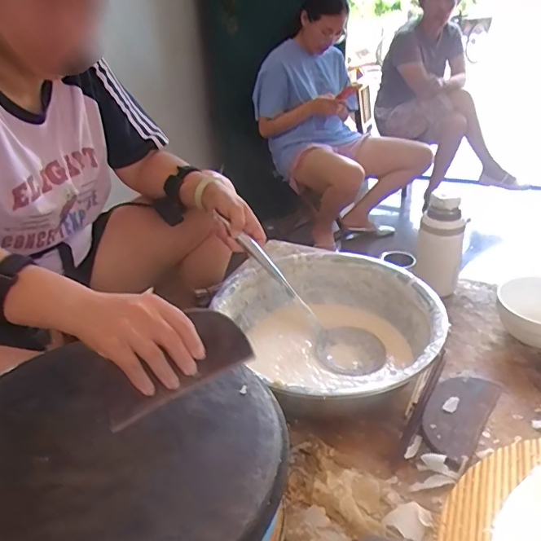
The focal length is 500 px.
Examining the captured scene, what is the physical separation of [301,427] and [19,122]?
0.627 meters

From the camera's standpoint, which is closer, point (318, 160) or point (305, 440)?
point (305, 440)

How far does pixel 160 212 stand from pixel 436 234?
1.781ft

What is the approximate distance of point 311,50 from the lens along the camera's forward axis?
6.496 feet

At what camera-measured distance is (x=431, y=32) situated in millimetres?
2283

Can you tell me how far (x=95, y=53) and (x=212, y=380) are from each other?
2.438ft

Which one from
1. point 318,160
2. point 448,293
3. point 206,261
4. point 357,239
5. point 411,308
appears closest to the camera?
point 411,308

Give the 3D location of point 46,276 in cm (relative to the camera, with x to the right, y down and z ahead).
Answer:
(-23.8, 0.6, 52.6)

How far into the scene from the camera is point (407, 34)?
2.332m

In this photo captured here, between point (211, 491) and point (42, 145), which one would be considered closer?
point (211, 491)

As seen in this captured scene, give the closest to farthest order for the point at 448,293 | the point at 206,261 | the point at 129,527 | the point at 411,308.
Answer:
the point at 129,527
the point at 411,308
the point at 448,293
the point at 206,261

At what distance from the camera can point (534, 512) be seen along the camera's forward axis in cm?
51.4

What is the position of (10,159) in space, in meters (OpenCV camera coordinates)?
(-0.391, -0.167, 0.747)

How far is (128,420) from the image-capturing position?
1.700 feet

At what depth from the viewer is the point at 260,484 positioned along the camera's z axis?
0.469 meters

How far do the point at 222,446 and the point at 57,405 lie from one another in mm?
205

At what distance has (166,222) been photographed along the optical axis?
1.031 metres

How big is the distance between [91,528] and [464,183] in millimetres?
2481

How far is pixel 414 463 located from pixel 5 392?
53.0 cm

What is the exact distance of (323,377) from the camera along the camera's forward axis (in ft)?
2.685

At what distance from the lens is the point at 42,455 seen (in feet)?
1.630

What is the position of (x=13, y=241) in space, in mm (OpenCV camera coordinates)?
(-443, -50, 855)
